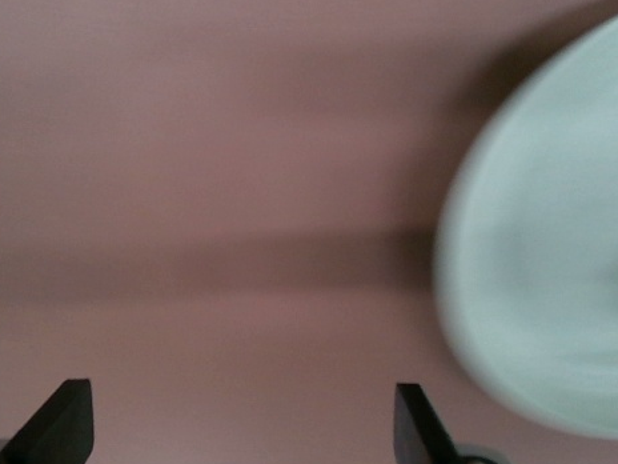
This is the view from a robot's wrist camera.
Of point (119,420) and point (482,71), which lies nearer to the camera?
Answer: Of point (119,420) and point (482,71), the shallower in depth is point (482,71).
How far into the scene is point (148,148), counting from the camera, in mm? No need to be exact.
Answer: The distance from the camera to point (148,148) is 246 mm.
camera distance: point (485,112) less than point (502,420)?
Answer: Yes
